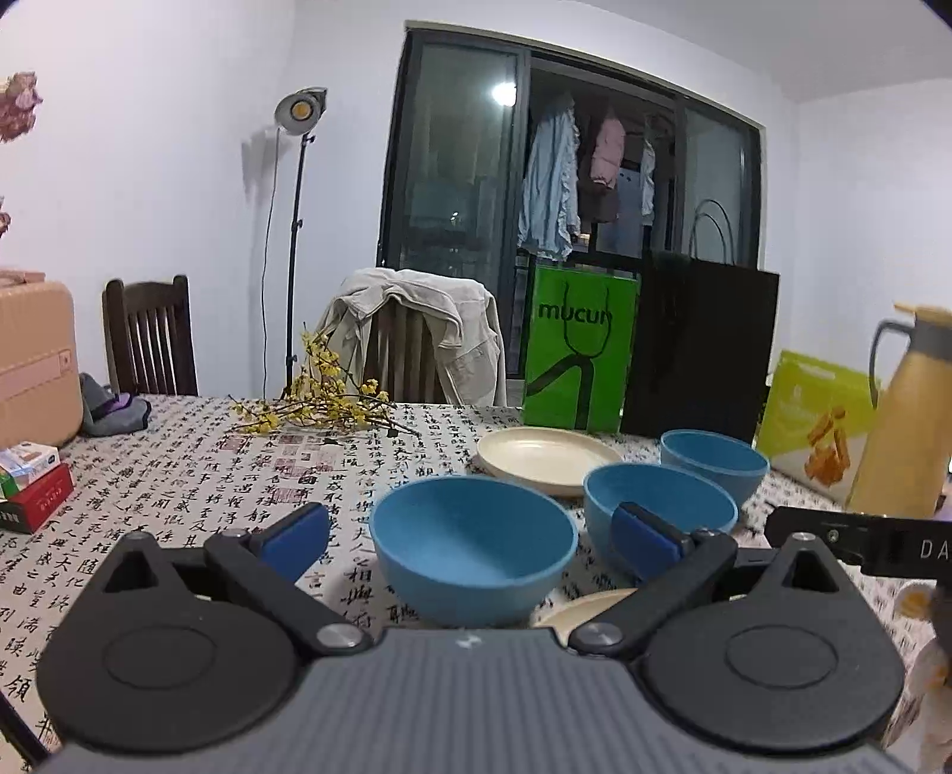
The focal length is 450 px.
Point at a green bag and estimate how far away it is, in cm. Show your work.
Pixel: (583, 315)
Opposite edges: (527, 344), (630, 356)
Apparent size = √((630 - 527)² + (356 - 344)²) = 104 px
True size ≈ 18.7 cm
Depth = focal length · true size / apparent size = 450 · 18.7 / 104 = 80.9 cm
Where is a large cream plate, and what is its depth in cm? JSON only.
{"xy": [550, 461], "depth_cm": 64.2}
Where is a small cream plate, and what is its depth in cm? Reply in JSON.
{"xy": [583, 608], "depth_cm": 29.2}
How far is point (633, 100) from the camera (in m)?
2.389
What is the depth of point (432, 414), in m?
0.822
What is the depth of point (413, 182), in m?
2.088
